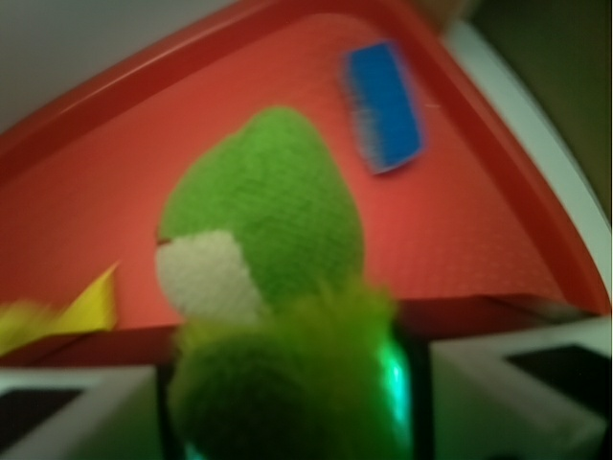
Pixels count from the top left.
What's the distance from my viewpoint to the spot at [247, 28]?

0.185 meters

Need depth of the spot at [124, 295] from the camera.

0.168 meters

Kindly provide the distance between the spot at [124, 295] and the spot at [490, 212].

0.211 meters

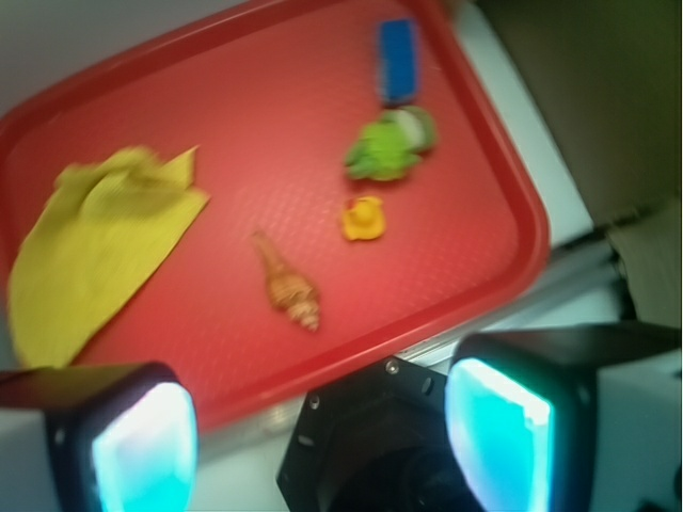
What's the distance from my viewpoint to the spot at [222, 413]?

0.242 meters

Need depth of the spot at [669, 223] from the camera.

0.255 meters

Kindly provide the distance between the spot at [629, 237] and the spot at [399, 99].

0.210 meters

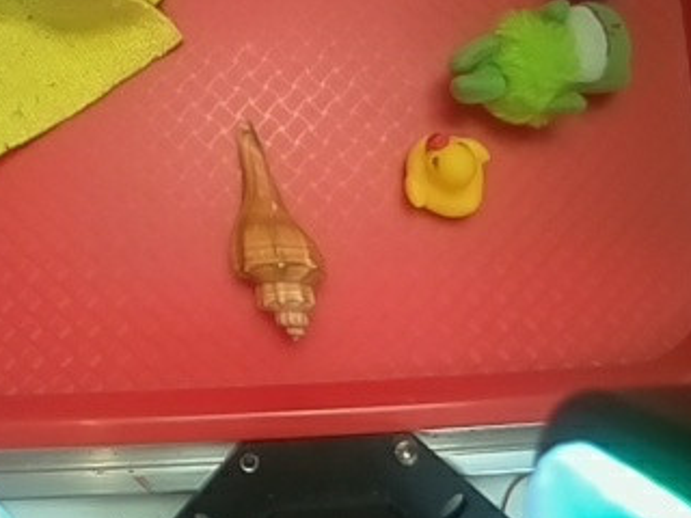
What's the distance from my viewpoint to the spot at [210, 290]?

0.283 meters

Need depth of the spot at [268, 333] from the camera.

0.284 meters

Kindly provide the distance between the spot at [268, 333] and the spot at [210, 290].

0.029 meters

